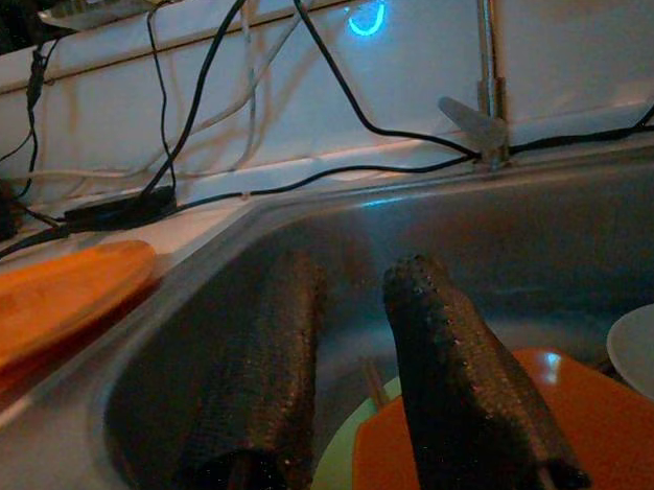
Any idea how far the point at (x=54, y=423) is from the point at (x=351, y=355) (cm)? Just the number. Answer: 31.6
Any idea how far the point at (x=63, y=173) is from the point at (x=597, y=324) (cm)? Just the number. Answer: 69.4
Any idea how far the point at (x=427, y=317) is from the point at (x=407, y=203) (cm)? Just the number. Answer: 37.2
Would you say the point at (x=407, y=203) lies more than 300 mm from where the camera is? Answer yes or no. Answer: Yes
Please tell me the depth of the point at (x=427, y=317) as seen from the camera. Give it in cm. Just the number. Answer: 7.5
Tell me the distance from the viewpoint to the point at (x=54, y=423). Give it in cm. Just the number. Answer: 15.7
